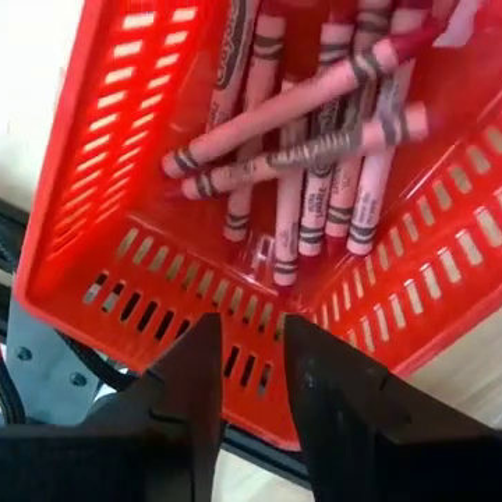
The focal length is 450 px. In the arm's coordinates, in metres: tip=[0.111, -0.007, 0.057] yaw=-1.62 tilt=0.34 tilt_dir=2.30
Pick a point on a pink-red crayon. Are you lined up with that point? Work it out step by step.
Pink-red crayon: at (374, 63)
Where the gripper would land: (285, 217)
Gap right in the image ≈ 0.019 m
Gap up in the image ≈ 0.052 m
Image right, in the arm's axes = (cos(yaw), sin(yaw)) = (cos(-1.62), sin(-1.62)) = (-0.049, -0.999)
Image up, in the arm's axes = (-sin(yaw), cos(yaw)) = (0.999, -0.049)
Move = gap right × image right + gap up × image up = 0.019 × (-0.049, -0.999) + 0.052 × (0.999, -0.049) = (0.051, -0.022) m
Goal = tip + move = (0.111, -0.007) + (0.051, -0.022) = (0.162, -0.029) m
Distance to move = √(0.051² + (-0.022)²) = 0.056 m
Lined up (within 0.02 m)? 0.056 ≥ 0.02, so no
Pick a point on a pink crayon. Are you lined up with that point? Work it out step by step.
Pink crayon: at (371, 193)
Where the gripper would land: (285, 217)
Gap right in the image ≈ 0.026 m
Gap up in the image ≈ 0.012 m
Image right, in the arm's axes = (cos(yaw), sin(yaw)) = (cos(-1.62), sin(-1.62)) = (-0.049, -0.999)
Image up, in the arm's axes = (-sin(yaw), cos(yaw)) = (0.999, -0.049)
Move = gap right × image right + gap up × image up = 0.026 × (-0.049, -0.999) + 0.012 × (0.999, -0.049) = (0.011, -0.027) m
Goal = tip + move = (0.111, -0.007) + (0.011, -0.027) = (0.122, -0.034) m
Distance to move = √(0.011² + (-0.027)²) = 0.029 m
Lined up (within 0.02 m)? 0.029 ≥ 0.02, so no
